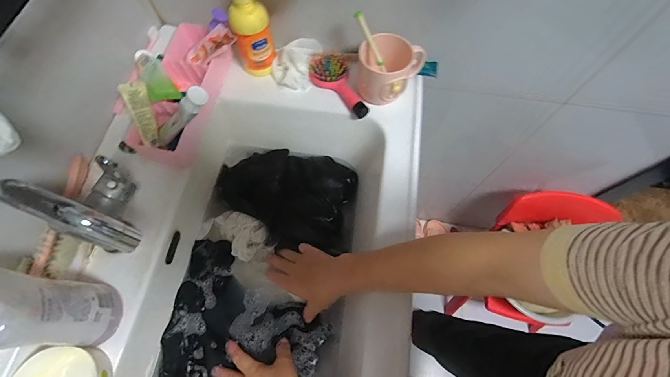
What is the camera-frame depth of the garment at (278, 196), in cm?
57.2
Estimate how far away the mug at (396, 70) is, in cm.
50.7
